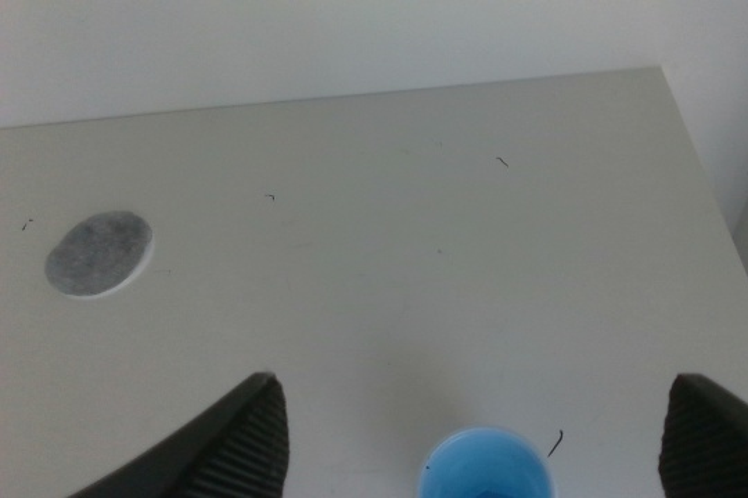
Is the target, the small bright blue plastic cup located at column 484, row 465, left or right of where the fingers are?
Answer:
right
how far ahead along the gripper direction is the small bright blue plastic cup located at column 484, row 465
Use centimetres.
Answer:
20 cm
